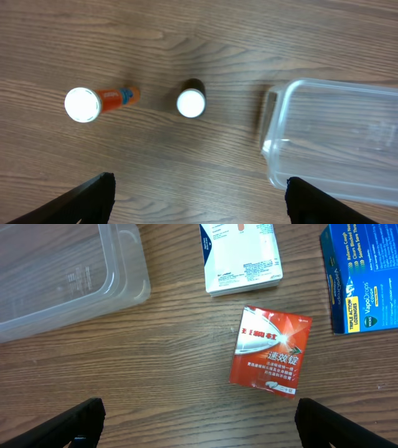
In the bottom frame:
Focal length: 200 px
Prompt: distance from the white box at column 241, row 255 to the red box at column 270, row 351, in inches? Round it. Answer in JSON.
Response: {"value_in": 4}

Prompt: Tell me the distance from the camera to the spot at pixel column 123, row 267. In inches, please. Round it. Answer in JSON.
Response: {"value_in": 8}

Prompt: depth check: the spot at pixel column 89, row 412 vs the white box at column 241, row 255, which is farther
Answer in JSON.
Response: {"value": "white box at column 241, row 255"}

Prompt: Of the red box at column 270, row 351 and the spot at pixel column 197, row 321, which sits deeper in the scene? Answer in JSON.
Response: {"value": "spot at pixel column 197, row 321"}

Prompt: Would the blue box at column 364, row 277 be more than 5 in from the camera in this shot? Answer in JSON.
Response: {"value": true}

Prompt: I need to know which of the spot at pixel column 235, row 286 and the spot at pixel column 104, row 425 is farther from the camera. Answer in JSON.
Response: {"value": "spot at pixel column 104, row 425"}

Prompt: Is the spot at pixel column 276, row 408 nearer to the point the photo was taken from than the spot at pixel column 58, row 297? Answer in JSON.
Response: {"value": true}

Prompt: Please compute the straight-line distance between the spot at pixel column 235, row 286 and the blue box at column 364, row 277. In inches, please. Round it. Answer in JSON.
Response: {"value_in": 5}

